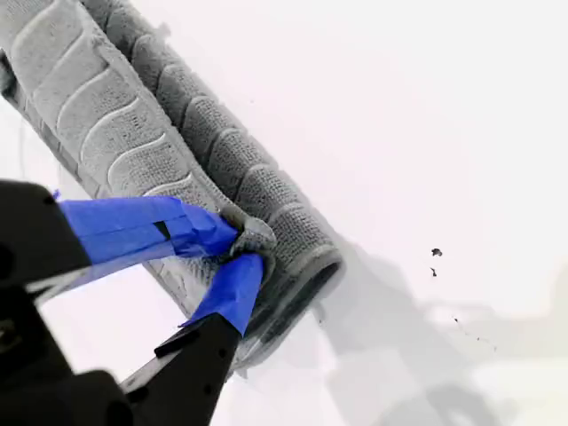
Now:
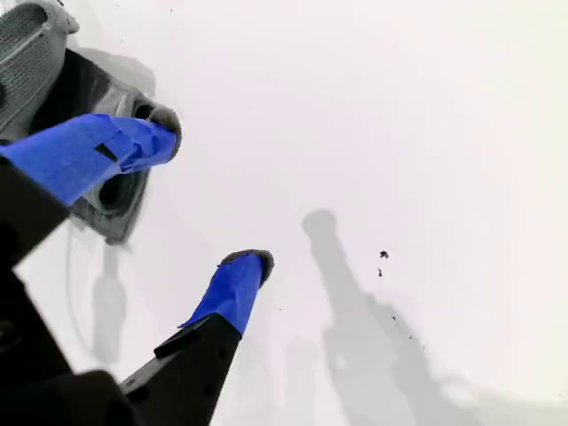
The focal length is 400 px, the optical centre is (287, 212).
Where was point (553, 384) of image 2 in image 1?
out of view
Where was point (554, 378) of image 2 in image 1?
out of view
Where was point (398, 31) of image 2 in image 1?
out of view
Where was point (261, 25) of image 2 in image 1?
out of view
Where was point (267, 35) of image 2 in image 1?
out of view
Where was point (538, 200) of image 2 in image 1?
out of view
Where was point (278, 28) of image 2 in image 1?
out of view
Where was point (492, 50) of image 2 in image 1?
out of view
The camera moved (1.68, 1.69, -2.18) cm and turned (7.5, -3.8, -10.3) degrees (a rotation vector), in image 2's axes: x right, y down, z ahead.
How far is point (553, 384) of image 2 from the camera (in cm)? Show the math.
In image 1: out of view, so can't triangulate
Depth by eye ≈ 14.5 cm
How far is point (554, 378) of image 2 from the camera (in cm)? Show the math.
In image 1: out of view, so can't triangulate
Depth by eye ≈ 14.4 cm
